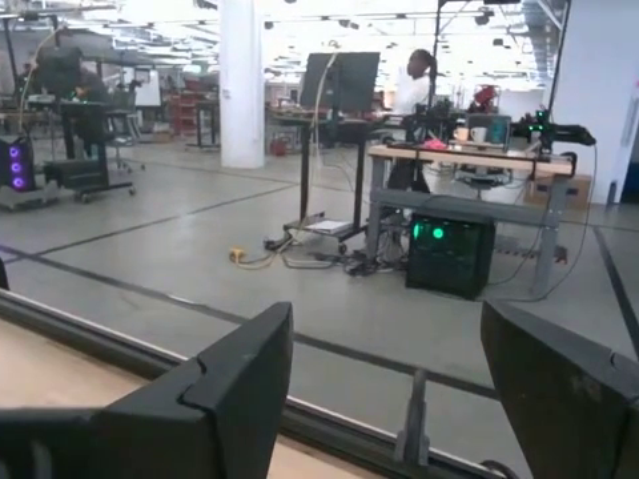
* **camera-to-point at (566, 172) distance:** 2.31 metres
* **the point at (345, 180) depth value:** 4.91 metres
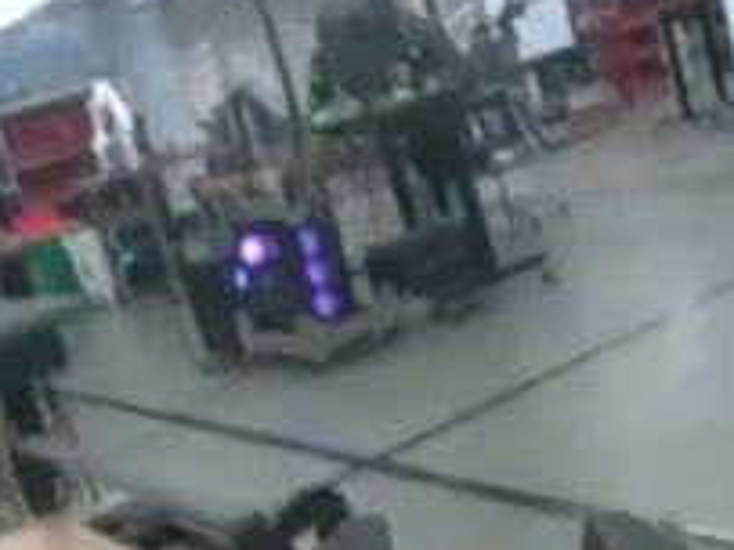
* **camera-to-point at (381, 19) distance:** 5.14 metres
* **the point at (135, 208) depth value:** 5.30 metres
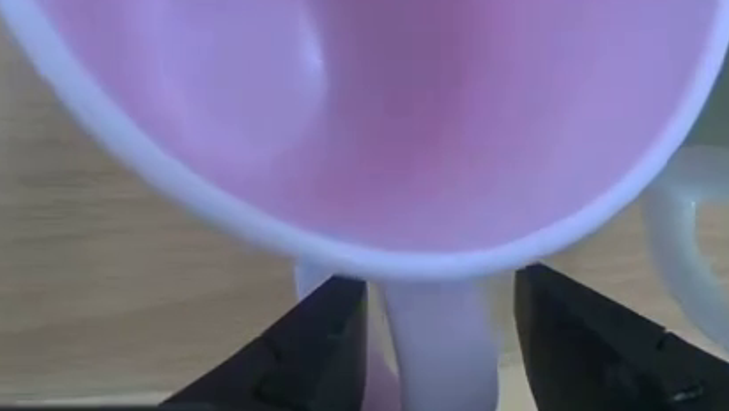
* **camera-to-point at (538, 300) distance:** 0.09 metres
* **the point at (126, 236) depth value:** 0.13 metres
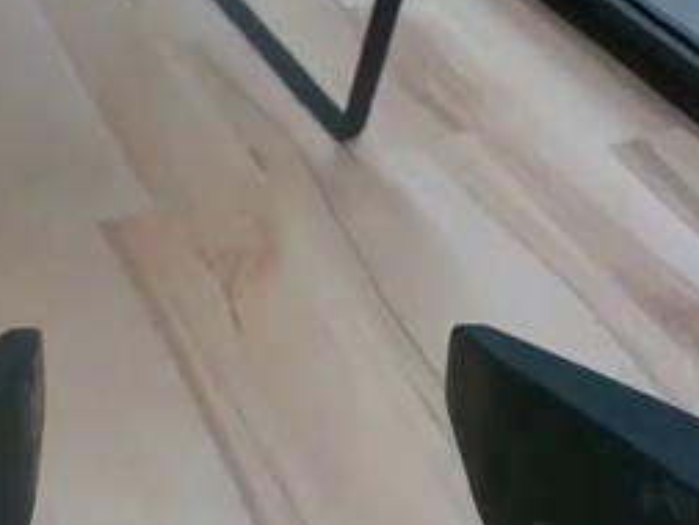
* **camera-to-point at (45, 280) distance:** 0.26 metres
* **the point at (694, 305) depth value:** 0.32 metres
